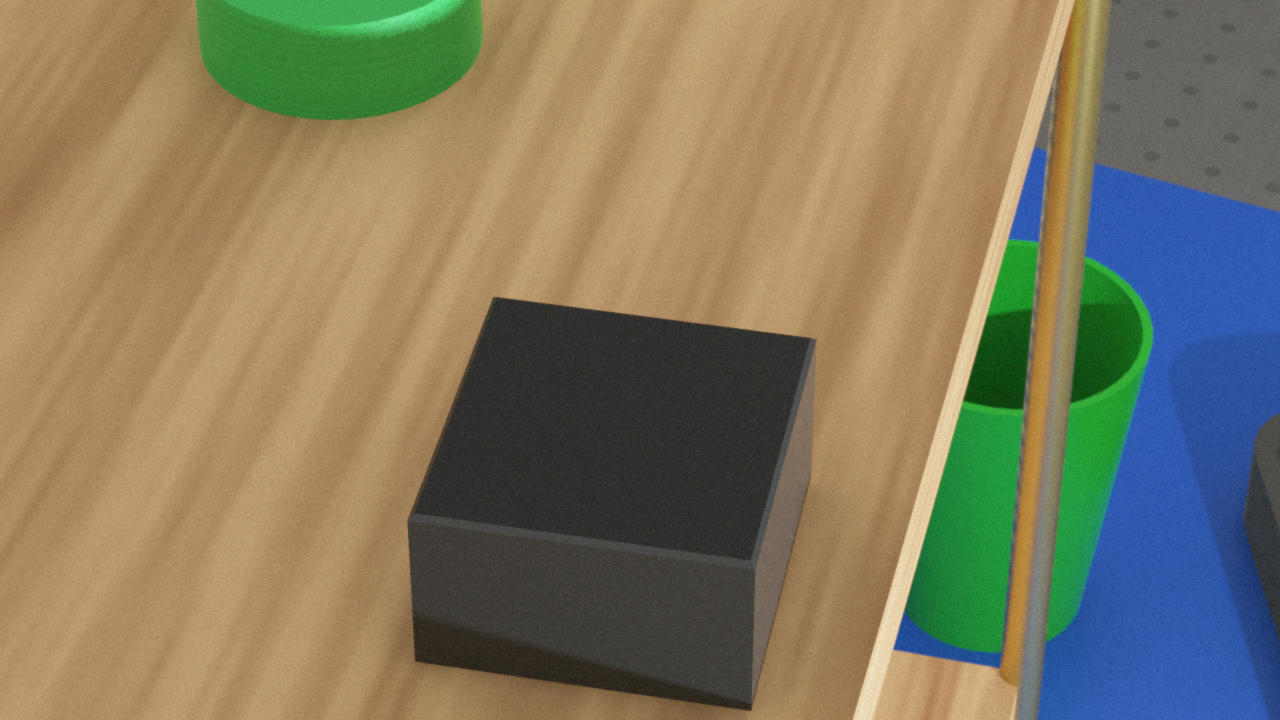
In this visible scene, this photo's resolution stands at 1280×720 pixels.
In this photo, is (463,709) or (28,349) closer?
(463,709)

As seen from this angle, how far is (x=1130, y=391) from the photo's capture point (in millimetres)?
1063

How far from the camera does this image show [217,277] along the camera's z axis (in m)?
0.560

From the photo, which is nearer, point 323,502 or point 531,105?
point 323,502

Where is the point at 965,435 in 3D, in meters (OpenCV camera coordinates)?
(0.097, 0.023, 1.056)

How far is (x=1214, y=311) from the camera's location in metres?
1.260

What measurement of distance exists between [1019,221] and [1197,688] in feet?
0.806

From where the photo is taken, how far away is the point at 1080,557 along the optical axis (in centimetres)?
110.8

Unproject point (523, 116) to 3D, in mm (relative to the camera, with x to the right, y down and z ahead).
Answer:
(-20, -41, 594)

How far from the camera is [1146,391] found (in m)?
1.226

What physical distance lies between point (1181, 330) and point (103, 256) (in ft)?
2.433

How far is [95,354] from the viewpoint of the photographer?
54.5 cm

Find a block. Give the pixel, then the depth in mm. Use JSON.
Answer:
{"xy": [614, 502], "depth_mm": 477}

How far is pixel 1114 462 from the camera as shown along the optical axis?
1.087 metres

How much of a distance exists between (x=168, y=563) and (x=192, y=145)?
102 millimetres

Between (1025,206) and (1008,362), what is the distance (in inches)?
7.32

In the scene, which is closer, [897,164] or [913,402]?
[913,402]

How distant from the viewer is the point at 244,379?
0.540m
